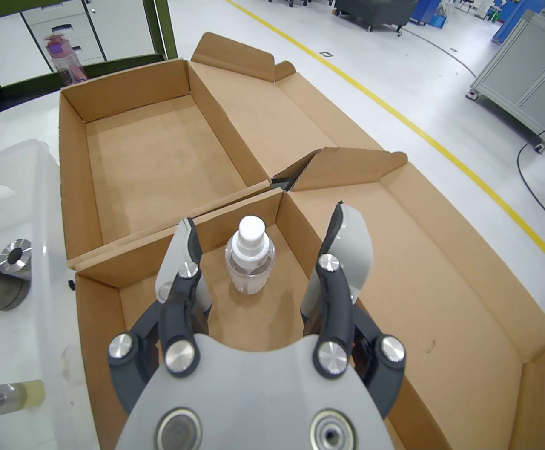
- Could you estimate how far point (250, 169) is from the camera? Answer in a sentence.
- The camera is 27.1 centimetres from point (250, 169).
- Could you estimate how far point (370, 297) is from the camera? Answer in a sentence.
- The camera is 17.9 centimetres from point (370, 297).
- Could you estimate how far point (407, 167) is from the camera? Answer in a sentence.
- The camera is 33.2 centimetres from point (407, 167).
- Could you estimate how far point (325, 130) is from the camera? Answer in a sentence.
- The camera is 39.6 centimetres from point (325, 130).
